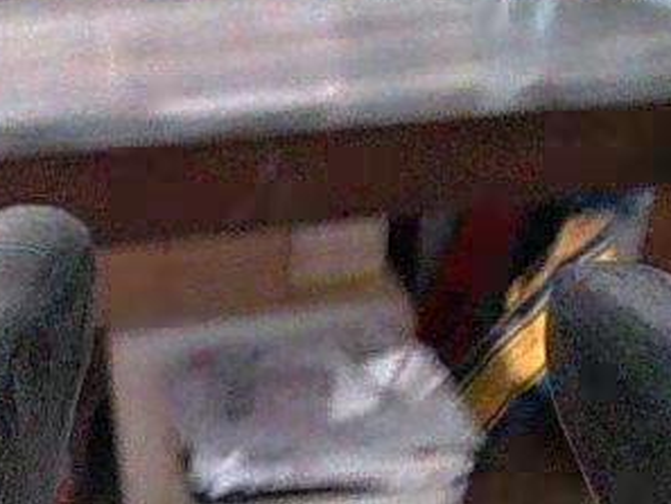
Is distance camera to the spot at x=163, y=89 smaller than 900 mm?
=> yes
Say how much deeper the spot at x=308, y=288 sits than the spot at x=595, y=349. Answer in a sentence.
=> With the spot at x=595, y=349 set to zero depth, the spot at x=308, y=288 sits at 1073 mm.
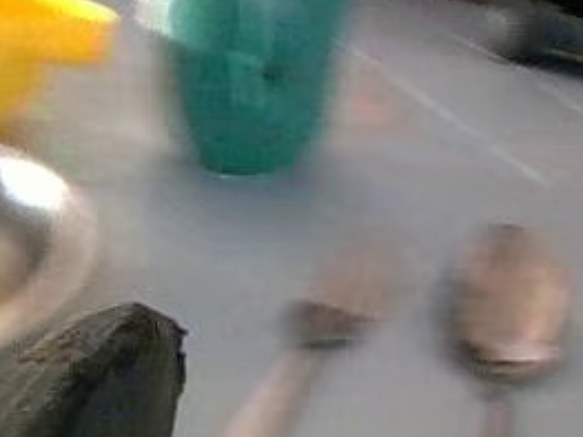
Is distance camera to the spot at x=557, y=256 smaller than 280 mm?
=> no
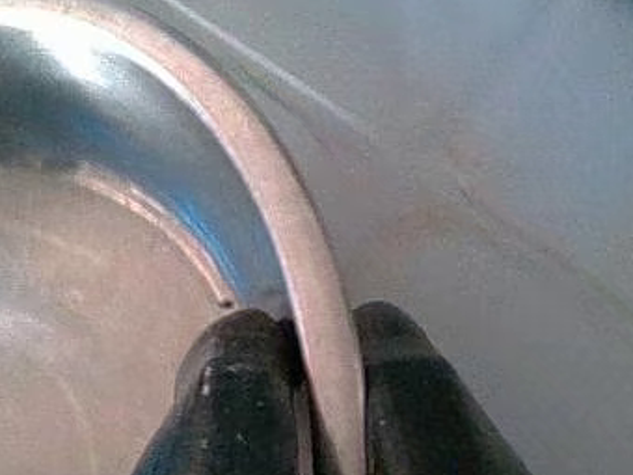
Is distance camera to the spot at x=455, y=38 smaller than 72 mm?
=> no
